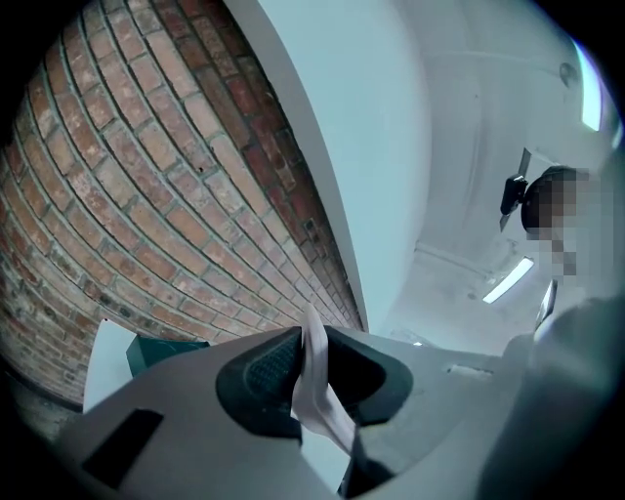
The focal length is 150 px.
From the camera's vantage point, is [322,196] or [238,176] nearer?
[238,176]

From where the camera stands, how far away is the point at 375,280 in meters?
1.003

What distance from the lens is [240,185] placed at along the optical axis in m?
0.355

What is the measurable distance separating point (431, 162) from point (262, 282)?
214.9cm

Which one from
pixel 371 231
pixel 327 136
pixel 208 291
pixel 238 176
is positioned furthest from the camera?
pixel 371 231

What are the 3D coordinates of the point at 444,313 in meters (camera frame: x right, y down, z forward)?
(2.875, 1.380, 2.423)

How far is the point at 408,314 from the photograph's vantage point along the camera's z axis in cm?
280.9

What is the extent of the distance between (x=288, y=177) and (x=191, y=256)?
367 mm

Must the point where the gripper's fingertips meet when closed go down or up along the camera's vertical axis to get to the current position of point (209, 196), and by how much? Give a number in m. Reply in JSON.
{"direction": "up", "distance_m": 0.188}

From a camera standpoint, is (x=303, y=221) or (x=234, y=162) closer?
(x=234, y=162)

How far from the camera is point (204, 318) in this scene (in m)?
0.391

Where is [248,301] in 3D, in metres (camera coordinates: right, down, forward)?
(-0.232, 0.184, 0.497)

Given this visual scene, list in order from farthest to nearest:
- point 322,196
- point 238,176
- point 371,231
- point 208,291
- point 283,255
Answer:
point 371,231, point 283,255, point 322,196, point 208,291, point 238,176

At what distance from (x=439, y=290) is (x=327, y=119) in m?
3.784

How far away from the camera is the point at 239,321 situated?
495mm

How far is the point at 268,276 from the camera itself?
523 millimetres

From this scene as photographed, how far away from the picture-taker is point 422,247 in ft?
6.641

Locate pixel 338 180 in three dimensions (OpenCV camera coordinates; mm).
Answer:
(73, -199, 388)

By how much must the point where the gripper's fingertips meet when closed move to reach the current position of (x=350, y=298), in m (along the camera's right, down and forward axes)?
(0.304, 0.344, 1.063)

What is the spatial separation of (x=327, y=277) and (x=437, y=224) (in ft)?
7.017

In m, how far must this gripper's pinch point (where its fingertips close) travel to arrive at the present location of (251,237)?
0.387

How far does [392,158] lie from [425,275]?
10.232 feet

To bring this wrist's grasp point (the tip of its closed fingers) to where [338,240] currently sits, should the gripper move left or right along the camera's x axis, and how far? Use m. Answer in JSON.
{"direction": "right", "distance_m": 0.106}

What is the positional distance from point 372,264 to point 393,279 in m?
0.914

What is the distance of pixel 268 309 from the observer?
576mm

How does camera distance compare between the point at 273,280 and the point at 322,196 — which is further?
the point at 273,280

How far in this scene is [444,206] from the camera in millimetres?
1569
